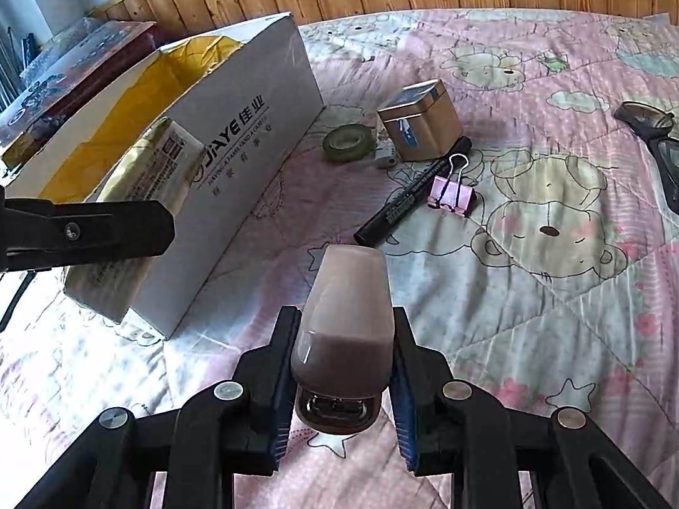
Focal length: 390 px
Is it the pink stapler or the pink binder clip that's farther from the camera?
=> That would be the pink binder clip.
check: width of the tape roll < 9 cm?
=> yes
whats closer to the camera the tape roll or the gold tin
=> Should be the gold tin.
What's the range from the camera to the black marker? In centimetres, please.
=> It's roughly 27.9 cm from the lens.
What is the depth value of the box? In centimetres, please.
=> Close to 30.7 cm.
